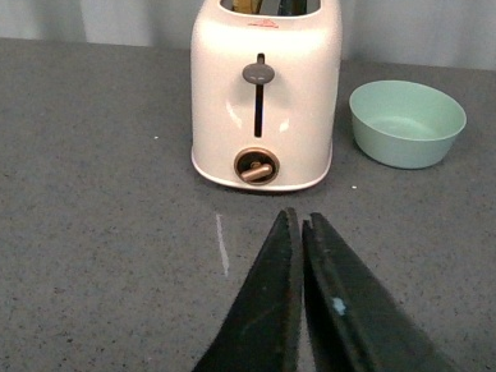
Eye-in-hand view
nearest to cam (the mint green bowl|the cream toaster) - the cream toaster
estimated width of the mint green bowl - 115 mm
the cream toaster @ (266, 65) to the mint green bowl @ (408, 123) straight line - 267 mm
